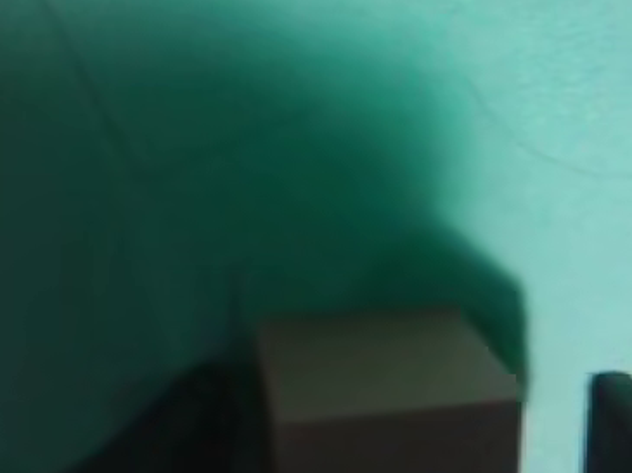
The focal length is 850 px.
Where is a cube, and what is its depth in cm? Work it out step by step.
Position in the image: (386, 461)
Endpoints: (272, 472), (518, 462)
Size in pixels = sqrt((518 - 272)^2 + (472 - 462)^2) = 246 px
Physical size: about 3.0 cm
Distance = focal length * physical size / size in pixels = 850 * 3.0 / 246 = 10.4 cm
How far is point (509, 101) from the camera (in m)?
0.12
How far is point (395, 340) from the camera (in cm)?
11.7
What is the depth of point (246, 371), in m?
0.12
